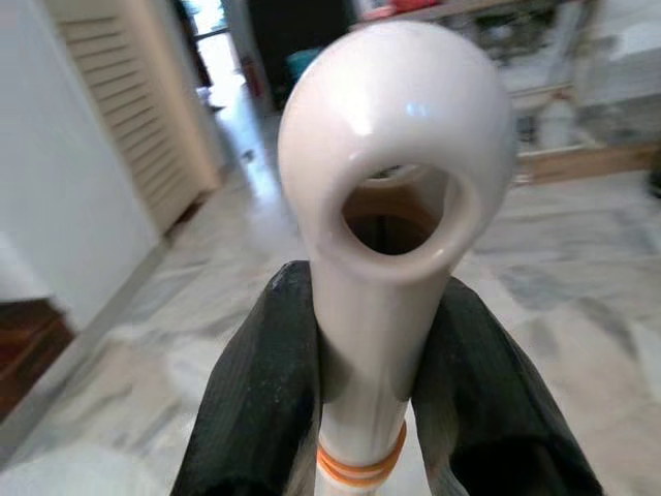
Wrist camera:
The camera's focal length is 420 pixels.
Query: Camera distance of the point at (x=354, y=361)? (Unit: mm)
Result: 71 millimetres, roughly.
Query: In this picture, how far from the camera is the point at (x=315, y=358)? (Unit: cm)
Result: About 7 centimetres from the camera.
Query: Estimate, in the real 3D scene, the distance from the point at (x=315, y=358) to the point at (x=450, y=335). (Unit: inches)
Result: I get 1 inch.
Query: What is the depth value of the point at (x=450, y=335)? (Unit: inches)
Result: Close to 3 inches.
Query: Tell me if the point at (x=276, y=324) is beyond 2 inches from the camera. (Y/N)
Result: Y
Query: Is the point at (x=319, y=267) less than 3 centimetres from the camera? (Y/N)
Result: N
